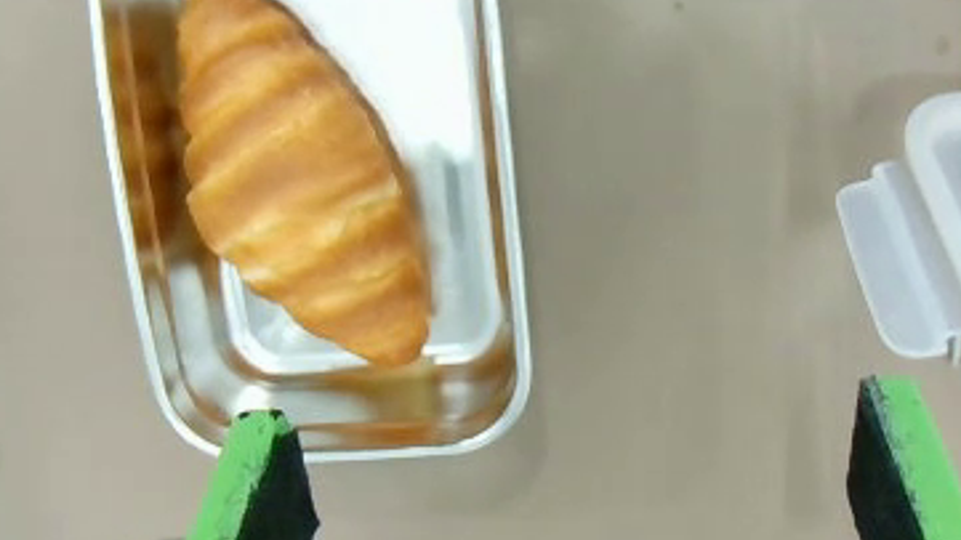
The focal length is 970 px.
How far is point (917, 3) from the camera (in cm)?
32.6
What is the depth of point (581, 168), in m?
0.340
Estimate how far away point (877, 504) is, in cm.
11.9
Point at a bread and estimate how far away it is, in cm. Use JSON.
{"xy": [302, 198], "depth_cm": 29.6}
